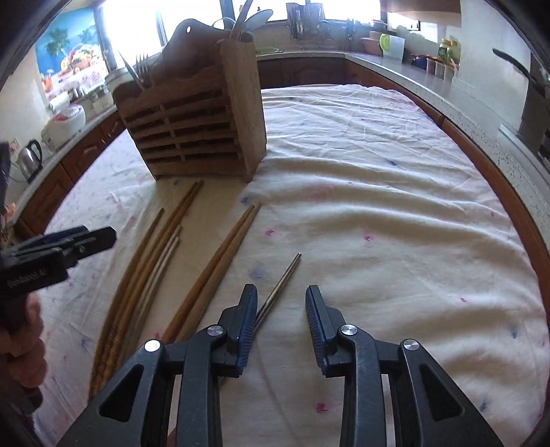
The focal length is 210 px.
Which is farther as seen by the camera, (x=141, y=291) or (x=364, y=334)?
(x=141, y=291)

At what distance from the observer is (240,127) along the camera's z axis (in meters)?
0.161

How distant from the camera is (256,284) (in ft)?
0.450

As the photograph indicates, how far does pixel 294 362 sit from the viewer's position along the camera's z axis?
104mm

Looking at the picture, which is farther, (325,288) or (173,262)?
(173,262)

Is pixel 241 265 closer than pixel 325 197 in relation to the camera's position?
Yes

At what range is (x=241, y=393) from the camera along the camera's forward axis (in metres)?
0.094

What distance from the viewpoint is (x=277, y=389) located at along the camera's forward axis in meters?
0.095

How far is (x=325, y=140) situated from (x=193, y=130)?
154 mm

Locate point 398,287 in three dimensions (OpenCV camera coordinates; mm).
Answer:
(79, 34, 122)

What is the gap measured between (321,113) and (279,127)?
0.079 metres

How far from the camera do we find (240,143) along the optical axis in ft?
0.559

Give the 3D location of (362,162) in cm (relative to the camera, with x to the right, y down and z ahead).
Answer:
(8.9, -7.8, 20.4)

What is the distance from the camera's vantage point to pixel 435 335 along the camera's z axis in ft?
0.313

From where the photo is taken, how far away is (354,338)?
0.070m

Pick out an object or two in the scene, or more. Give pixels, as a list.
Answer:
- rice cooker (67, 120)
- kettle (29, 160)

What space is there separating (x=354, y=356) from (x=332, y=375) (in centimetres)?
1.2

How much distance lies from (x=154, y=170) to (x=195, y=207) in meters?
0.099
